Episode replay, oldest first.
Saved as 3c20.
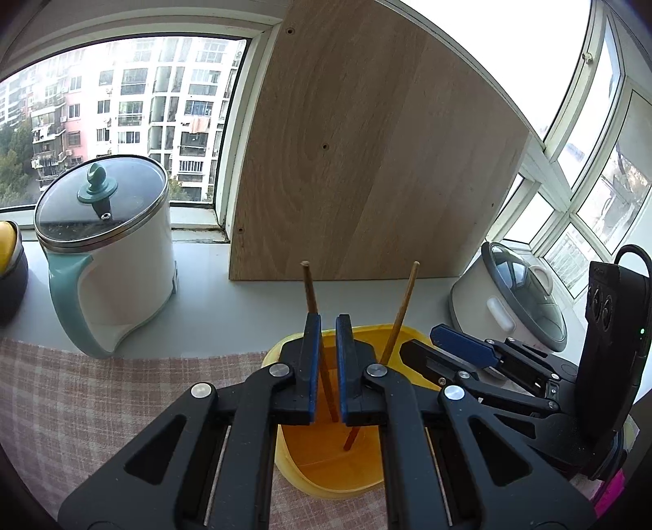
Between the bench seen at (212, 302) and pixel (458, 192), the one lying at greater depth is pixel (458, 192).
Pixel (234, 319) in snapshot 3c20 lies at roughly 303 mm from the camera.
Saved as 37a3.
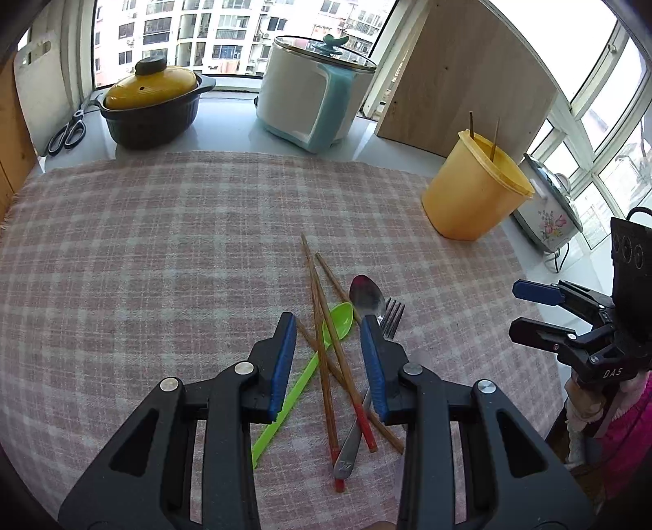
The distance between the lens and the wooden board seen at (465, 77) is 378 mm.
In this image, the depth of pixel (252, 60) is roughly 390 mm.
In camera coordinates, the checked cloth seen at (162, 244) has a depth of 210 mm.
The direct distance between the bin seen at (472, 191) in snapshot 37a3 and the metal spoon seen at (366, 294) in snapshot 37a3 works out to 200 mm.
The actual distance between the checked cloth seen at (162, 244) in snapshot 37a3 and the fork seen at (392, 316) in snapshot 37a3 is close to 243 mm.
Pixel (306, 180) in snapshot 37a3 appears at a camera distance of 321 mm.
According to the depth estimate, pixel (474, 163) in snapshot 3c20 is 370 mm from the camera.
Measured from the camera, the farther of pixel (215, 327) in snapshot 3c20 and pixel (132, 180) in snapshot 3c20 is pixel (215, 327) in snapshot 3c20.
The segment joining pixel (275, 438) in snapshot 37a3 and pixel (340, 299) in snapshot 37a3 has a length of 144 mm.
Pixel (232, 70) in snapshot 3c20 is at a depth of 258 mm.
